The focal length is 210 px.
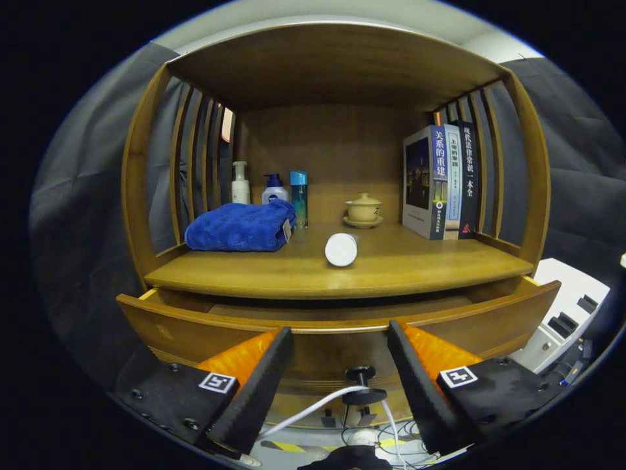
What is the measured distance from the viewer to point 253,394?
6.2 centimetres

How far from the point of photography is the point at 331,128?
51.7 centimetres

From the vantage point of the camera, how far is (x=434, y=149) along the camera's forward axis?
0.322 metres

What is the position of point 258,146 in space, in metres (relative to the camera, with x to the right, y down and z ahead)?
(-0.157, -0.282, 0.537)

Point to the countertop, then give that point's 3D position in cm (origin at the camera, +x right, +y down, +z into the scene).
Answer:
(423, 264), at (14.6, 4.4, 25.4)

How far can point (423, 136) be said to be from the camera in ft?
1.164

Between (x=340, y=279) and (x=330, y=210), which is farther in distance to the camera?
(x=330, y=210)

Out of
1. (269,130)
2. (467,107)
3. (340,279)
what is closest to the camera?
(340,279)

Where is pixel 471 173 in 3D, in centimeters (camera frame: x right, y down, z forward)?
(31.1, -14.8, 32.3)

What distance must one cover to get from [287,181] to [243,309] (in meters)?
0.384

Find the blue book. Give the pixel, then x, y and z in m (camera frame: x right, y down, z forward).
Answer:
(440, 172), at (0.233, -0.139, 0.332)

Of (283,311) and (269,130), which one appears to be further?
(269,130)

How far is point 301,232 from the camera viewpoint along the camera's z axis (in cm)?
47.0

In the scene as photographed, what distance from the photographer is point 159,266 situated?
0.265m

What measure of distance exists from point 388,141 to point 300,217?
344mm

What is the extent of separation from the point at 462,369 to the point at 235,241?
1.079 feet

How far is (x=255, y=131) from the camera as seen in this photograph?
0.524 meters

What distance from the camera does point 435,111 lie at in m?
0.446

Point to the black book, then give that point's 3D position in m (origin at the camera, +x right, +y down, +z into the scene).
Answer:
(467,176), at (0.301, -0.139, 0.326)

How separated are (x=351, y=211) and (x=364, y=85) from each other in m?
0.363
